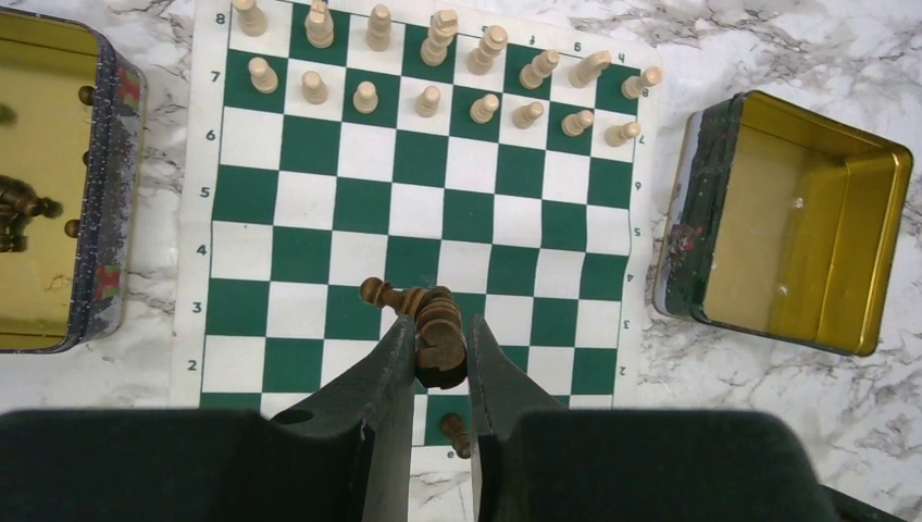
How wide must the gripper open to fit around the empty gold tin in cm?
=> 18.1 cm.
